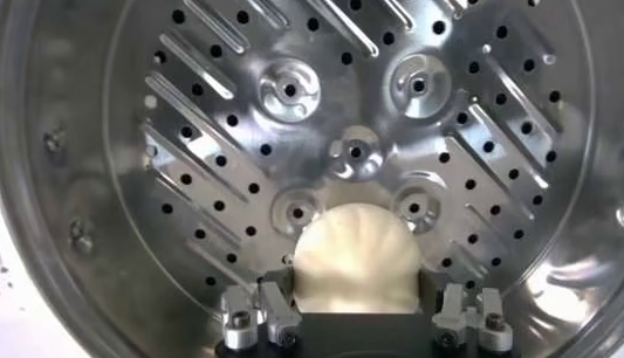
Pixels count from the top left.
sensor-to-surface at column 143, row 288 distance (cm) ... 22.5
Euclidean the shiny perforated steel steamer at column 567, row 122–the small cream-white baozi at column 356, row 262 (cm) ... 15.0
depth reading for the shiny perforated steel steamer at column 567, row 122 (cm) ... 21.7
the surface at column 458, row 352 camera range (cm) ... 13.3
